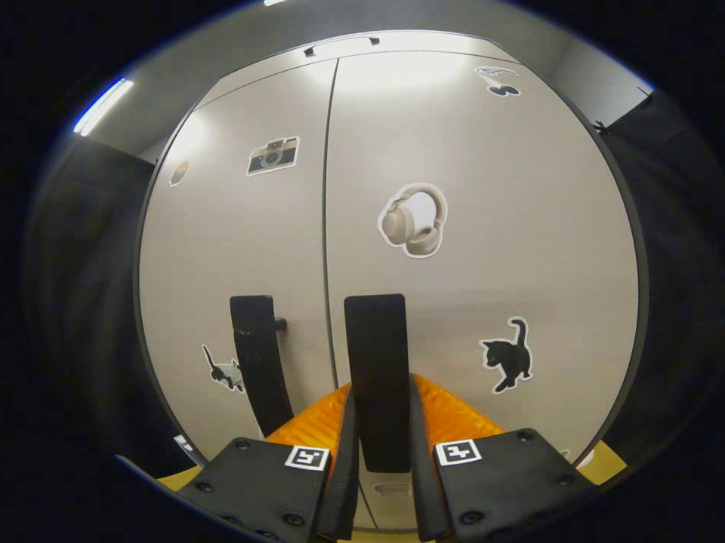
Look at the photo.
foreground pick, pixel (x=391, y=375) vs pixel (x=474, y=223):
pixel (x=391, y=375)
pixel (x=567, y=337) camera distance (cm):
14.2
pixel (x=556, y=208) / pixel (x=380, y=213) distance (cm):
16.0
